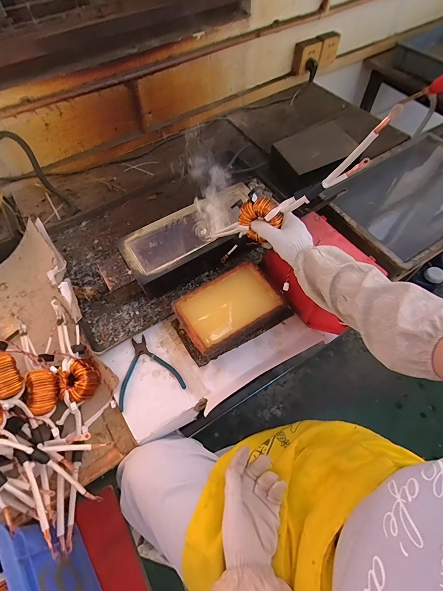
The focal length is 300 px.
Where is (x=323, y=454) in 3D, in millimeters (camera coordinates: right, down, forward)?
(166, 259, 484)

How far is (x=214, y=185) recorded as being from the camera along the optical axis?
69.7 cm

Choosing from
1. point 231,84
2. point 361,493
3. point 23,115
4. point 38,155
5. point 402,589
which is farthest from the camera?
point 231,84

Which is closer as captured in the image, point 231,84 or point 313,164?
point 313,164

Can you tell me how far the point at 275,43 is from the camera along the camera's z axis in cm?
101.4

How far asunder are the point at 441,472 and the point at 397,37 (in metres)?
1.76

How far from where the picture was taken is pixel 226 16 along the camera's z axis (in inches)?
34.42

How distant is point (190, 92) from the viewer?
957mm

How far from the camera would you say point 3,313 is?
2.222ft

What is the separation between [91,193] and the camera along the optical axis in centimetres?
86.9

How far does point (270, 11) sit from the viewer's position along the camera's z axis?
931 mm

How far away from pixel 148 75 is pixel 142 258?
58.1 centimetres

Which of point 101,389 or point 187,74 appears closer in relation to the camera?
point 101,389

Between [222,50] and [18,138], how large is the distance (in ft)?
2.18

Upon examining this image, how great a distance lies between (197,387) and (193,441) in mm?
95

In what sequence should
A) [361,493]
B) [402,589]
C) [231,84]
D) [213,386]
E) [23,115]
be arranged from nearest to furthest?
[402,589], [361,493], [213,386], [23,115], [231,84]

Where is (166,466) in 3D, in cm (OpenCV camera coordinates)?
(-9.0, 27.8, 48.4)

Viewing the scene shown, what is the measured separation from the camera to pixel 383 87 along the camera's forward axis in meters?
1.36

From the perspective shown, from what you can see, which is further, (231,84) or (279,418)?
(279,418)

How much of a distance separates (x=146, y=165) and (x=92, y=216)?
0.26m

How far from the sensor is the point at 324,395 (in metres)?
1.29

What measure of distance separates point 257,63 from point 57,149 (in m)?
0.73

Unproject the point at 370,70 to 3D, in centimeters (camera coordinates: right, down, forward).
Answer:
(69.0, -104.3, 138.0)
